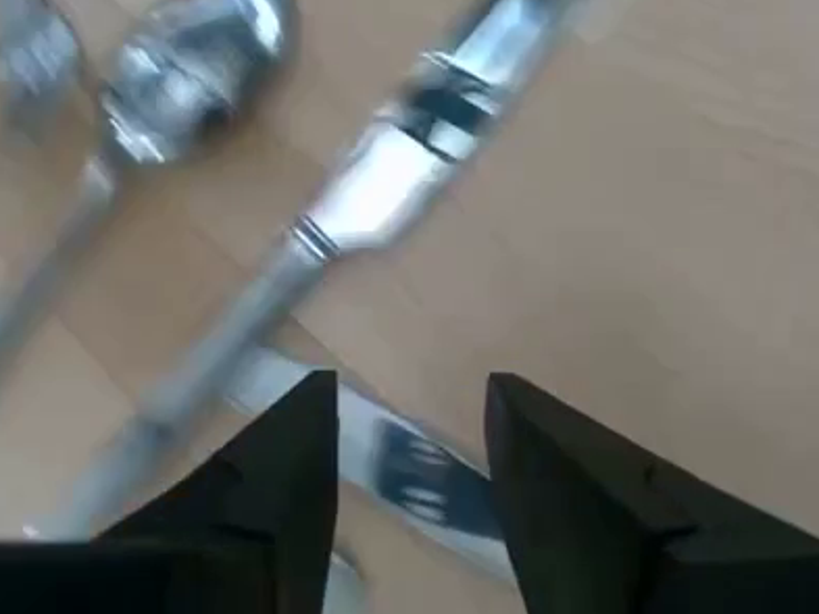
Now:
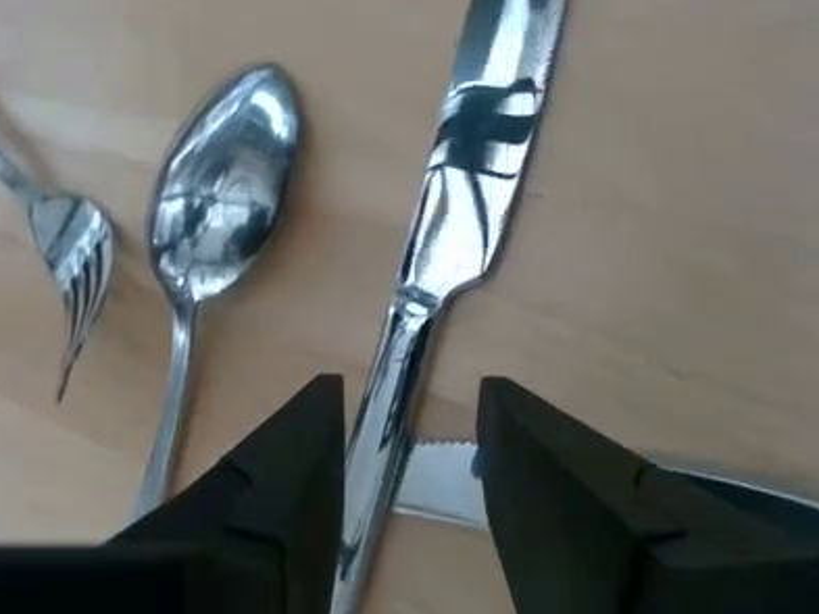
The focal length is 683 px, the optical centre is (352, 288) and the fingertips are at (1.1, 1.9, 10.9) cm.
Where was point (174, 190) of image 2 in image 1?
[144, 41]
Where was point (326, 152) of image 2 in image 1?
[294, 76]
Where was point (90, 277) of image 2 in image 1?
[35, 84]
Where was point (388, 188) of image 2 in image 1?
[333, 130]
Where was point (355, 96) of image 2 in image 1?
[340, 39]
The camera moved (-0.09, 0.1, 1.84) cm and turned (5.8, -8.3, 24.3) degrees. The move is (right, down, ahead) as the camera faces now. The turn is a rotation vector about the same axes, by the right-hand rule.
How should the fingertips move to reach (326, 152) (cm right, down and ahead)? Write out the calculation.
Same point in image 1: (294, 76)
Lens distortion: small
With the camera's turn undone = (294, 76) rotated by (-5.8, 8.3, -24.3) degrees = (325, 170)
Shift in y = 170 - 152 = 18 px
Pixels from centre = 170 - 288 = -118 px
Depth = (focal length · move down - pixels from centre · move ahead) / shift = (683 · 0.1 - (-118) · 1.84) / 18 = (68.3 - (-217.12)) / 18 = 285.42 / 18 = 15.9 cm
Right of the camera = (x - centre x) · depth / focal length = (326 - 352) · 15.9 / 683 = -0.6 cm
Down from the camera = (y - centre y) · depth / focal length = (152 - 288) · 15.9 / 683 = -3.2 cm
From the fingertips = (right, down, depth) - fingertips = (-0.6, -3.2, 15.9) - (1.1, 1.9, 10.9) = (-1.7, -5.1, 5.0) cm
Between the fingers? no
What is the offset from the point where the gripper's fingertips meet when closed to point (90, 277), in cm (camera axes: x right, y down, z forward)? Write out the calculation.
Same point in image 1: (35, 84)
Lens distortion: small, but there's too little parallax to triangulate reliably
Estimated depth ≈ 19.9 cm
Right of the camera = (x - centre x) · depth / focal length = (90 - 352) · 19.9 / 683 = -7.6 cm
Down from the camera = (y - centre y) · depth / focal length = (277 - 288) · 19.9 / 683 = -0.3 cm
From the fingertips = (right, down, depth) - fingertips = (-7.6, -0.3, 19.9) - (1.1, 1.9, 10.9) = (-8.7, -2.2, 9.0) cm
Between the fingers? no
